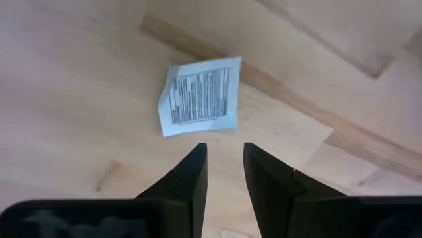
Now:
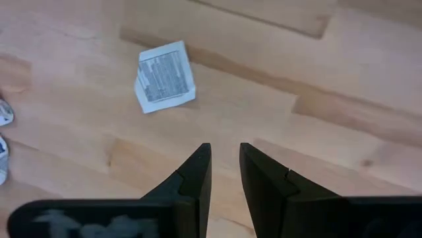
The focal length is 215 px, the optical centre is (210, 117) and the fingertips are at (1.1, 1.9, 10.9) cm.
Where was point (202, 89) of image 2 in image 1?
[242, 113]
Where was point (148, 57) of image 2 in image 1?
[190, 72]
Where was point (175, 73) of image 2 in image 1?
[218, 93]
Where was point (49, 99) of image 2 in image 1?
out of view
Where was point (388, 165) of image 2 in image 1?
[374, 185]
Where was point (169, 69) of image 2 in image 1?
[211, 88]
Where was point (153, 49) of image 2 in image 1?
[200, 63]
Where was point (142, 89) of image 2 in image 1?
[170, 109]
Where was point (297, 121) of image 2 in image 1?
[324, 151]
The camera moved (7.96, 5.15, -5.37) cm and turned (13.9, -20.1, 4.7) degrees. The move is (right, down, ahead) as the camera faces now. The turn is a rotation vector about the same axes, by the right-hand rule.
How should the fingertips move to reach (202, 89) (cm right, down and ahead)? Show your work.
In image 1: (242, 113)
Lens distortion: small
Without the rotation = (242, 113) rotated by (-13.9, 20.1, -4.7) degrees = (331, 163)
Disparity in x = 331 − 202 = 129 px
Pixels from centre = 331 − 210 = 121 px
Depth = (focal length × move right − pixels from centre × move ahead) / disparity = (215 × 7.96 − 121 × (-5.37)) / 129 = (1711.4 − (-649.77)) / 129 = 2361.17 / 129 = 18.3 cm
Right of the camera = (x − centre x) × depth / focal length = (202 − 210) × 18.3 / 215 = -0.7 cm
Down from the camera = (y − centre y) × depth / focal length = (89 − 117) × 18.3 / 215 = -2.4 cm
Offset = (right, down, depth) − fingertips = (-0.7, -2.4, 18.3) − (1.1, 1.9, 10.9) = (-1.8, -4.3, 7.4) cm
Between the fingers? no
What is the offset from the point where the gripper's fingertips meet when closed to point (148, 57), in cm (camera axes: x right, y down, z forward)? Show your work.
In image 1: (190, 72)
Lens distortion: small
Without the rotation = (190, 72) rotated by (-13.9, 20.1, -4.7) degrees = (265, 123)
Disparity in x = 265 − 148 = 117 px
Pixels from centre = 265 − 210 = 55 px
Depth = (focal length × move right − pixels from centre × move ahead) / disparity = (215 × 7.96 − 55 × (-5.37)) / 117 = (1711.4 − (-295.35)) / 117 = 2006.75 / 117 = 17.2 cm
Right of the camera = (x − centre x) × depth / focal length = (148 − 210) × 17.2 / 215 = -5.0 cm
Down from the camera = (y − centre y) × depth / focal length = (57 − 117) × 17.2 / 215 = -4.8 cm
Offset = (right, down, depth) − fingertips = (-5.0, -4.8, 17.2) − (1.1, 1.9, 10.9) = (-6.1, -6.7, 6.3) cm
Between the fingers? no
